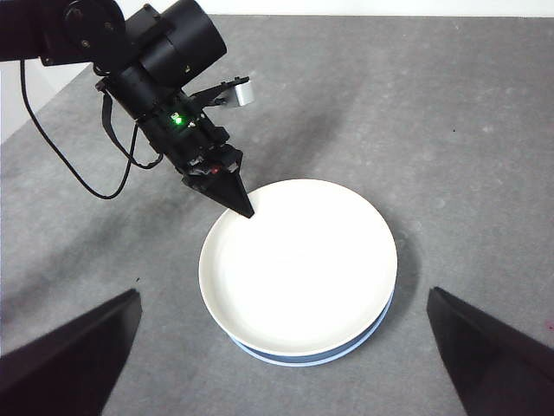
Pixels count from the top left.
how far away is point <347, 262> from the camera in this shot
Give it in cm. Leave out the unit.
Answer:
41.8
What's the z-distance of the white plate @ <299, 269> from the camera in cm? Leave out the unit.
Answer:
42.8
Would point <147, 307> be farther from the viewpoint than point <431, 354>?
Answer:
yes
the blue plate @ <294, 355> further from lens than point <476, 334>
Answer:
yes
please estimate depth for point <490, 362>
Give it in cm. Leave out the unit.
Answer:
9.0
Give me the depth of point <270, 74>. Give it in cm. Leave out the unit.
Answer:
70.5
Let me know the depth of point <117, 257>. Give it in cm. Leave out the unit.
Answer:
51.7
